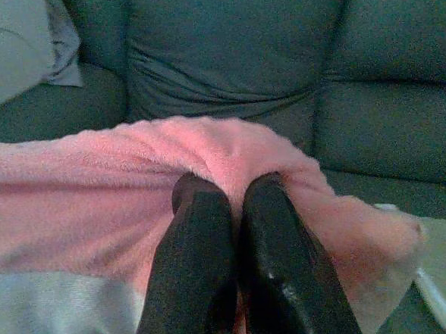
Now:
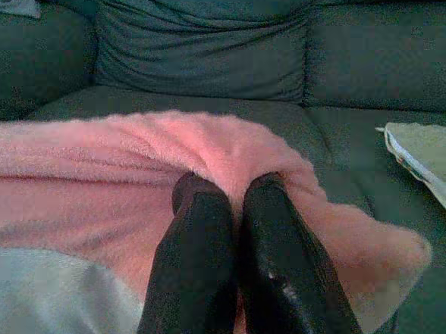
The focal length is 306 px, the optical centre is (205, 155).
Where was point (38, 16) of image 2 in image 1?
[81, 85]
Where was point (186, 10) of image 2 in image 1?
[213, 84]
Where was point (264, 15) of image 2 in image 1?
[281, 90]
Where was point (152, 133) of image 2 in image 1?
moved
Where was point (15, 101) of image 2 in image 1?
hidden
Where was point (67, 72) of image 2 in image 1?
hidden
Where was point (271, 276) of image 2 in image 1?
on the gripper
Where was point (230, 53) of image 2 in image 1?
[250, 122]
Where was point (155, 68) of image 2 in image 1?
hidden
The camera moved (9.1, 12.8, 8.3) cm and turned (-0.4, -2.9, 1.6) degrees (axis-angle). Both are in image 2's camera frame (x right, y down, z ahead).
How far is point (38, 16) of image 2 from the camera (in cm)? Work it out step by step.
In image 1: (81, 85)
Lens distortion: small
Without the rotation = (81, 85) rotated by (0.4, 2.9, -1.6) degrees = (97, 87)
Shift in y = 87 − 16 = 71 px
Pixels from centre = 87 − 155 = -68 px
Depth = (focal length × move down − pixels from centre × move ahead) / shift = (306 × 12.8 − (-68) × 8.3) / 71 = (3916.8 − (-564.4)) / 71 = 4481.2 / 71 = 63.1 cm
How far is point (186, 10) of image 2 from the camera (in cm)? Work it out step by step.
In image 1: (213, 84)
Lens distortion: small
Without the rotation = (213, 84) rotated by (0.4, 2.9, -1.6) degrees = (227, 81)
Shift in y = 81 − 10 = 71 px
Pixels from centre = 81 − 155 = -74 px
Depth = (focal length × move down − pixels from centre × move ahead) / shift = (306 × 12.8 − (-74) × 8.3) / 71 = (3916.8 − (-614.2)) / 71 = 4531 / 71 = 63.8 cm
